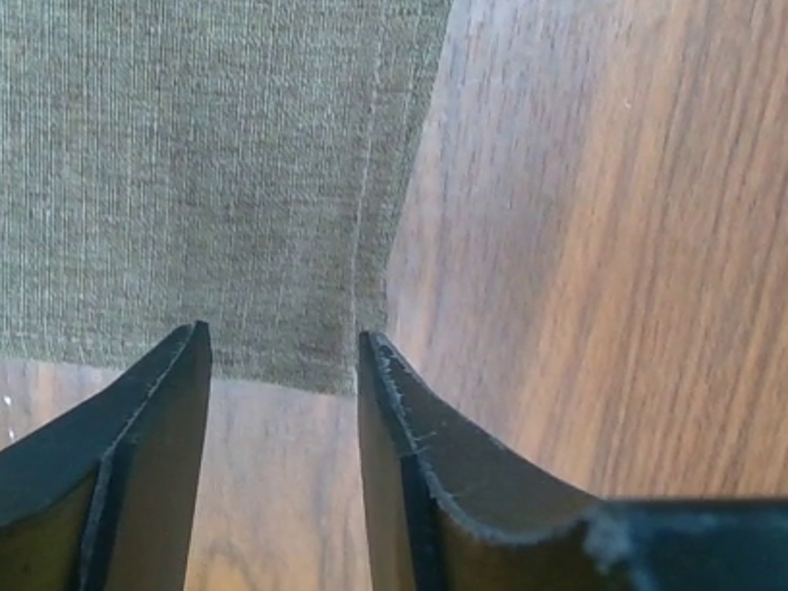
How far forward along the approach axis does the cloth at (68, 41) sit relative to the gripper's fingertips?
Roughly 0.056 meters ahead of the tips.
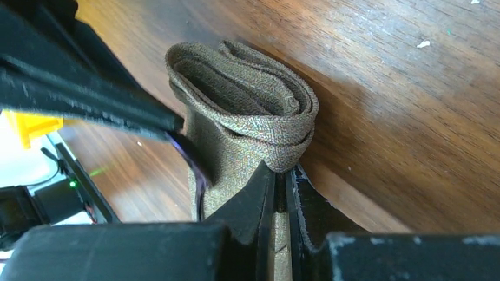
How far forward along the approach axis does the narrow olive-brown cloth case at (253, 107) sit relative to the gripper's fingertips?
Roughly 0.017 meters ahead of the tips.
